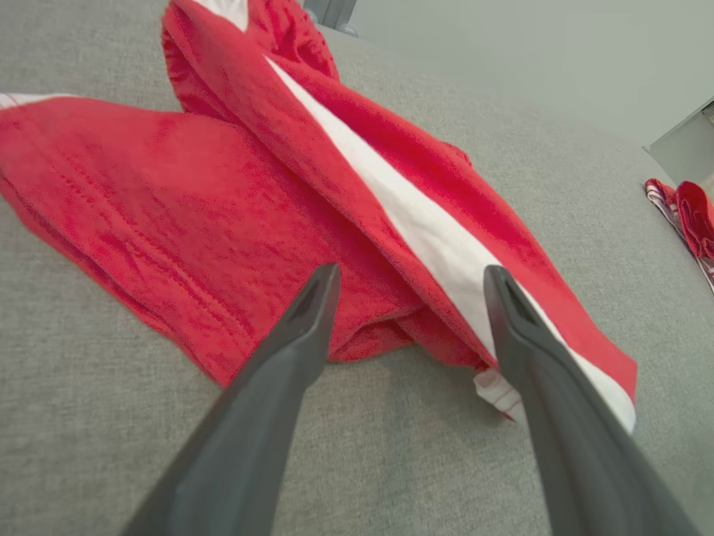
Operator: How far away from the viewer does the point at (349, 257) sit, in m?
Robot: Looks like 0.147m.
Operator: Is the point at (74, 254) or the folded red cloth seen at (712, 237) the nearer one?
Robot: Closer: the point at (74, 254)
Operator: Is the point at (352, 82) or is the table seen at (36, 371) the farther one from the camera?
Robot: The point at (352, 82), by depth.
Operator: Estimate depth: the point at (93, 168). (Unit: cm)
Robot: Somewhere near 14.3cm.
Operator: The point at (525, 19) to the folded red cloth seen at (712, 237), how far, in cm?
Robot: roughly 48.2cm
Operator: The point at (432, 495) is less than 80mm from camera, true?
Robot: No.
